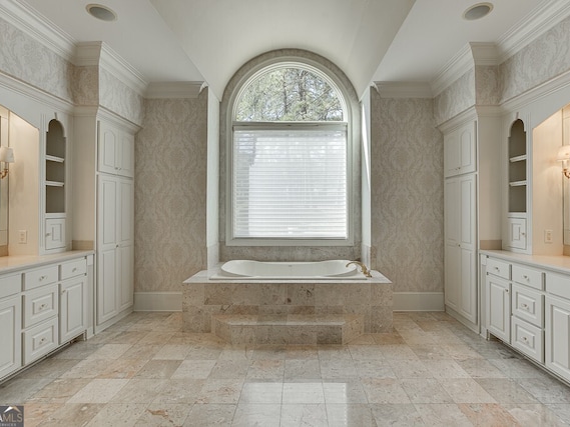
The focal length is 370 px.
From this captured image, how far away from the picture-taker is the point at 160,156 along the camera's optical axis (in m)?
4.40

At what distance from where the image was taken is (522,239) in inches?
130

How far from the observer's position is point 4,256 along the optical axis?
10.1 ft

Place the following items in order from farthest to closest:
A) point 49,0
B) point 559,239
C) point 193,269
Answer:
point 193,269 > point 559,239 > point 49,0

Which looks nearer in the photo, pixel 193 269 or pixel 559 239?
pixel 559 239

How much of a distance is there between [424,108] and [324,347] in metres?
3.04

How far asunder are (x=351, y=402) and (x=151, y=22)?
3196 mm

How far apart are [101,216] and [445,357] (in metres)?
3.41

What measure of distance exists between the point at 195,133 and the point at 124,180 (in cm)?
99

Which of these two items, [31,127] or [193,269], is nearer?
[31,127]

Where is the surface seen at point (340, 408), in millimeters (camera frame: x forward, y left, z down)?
(2198, -330, 1173)

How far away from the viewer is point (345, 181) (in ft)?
15.8

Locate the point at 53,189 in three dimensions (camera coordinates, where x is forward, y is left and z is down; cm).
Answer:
(348, 222, -23)

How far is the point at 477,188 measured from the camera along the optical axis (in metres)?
3.58

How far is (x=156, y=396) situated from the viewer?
7.69ft

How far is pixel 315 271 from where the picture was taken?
4.45 m

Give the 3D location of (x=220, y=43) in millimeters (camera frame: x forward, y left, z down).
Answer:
(3915, 690, -1830)

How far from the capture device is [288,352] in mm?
3083

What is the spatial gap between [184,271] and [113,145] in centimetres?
164

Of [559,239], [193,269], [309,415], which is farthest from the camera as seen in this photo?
[193,269]

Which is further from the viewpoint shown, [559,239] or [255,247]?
[255,247]

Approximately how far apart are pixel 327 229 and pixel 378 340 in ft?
5.72

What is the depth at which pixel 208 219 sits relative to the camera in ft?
14.2
